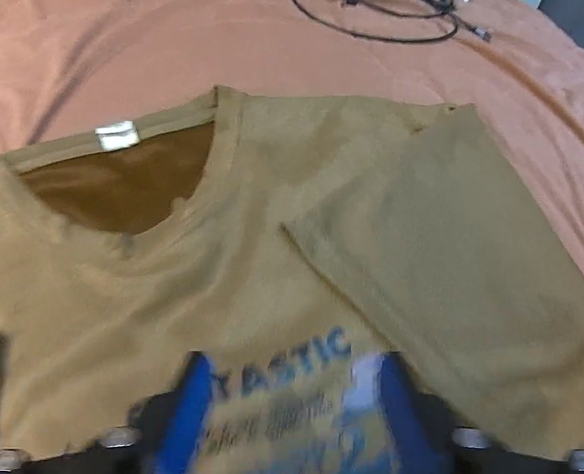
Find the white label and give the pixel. (117, 136)
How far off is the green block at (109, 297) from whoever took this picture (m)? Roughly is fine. There isn't a green block in this view.
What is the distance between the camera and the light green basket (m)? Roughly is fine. I don't see a light green basket.
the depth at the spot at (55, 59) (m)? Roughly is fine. Estimated at 0.30 m.
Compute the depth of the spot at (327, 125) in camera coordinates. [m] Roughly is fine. Maybe 0.28 m.
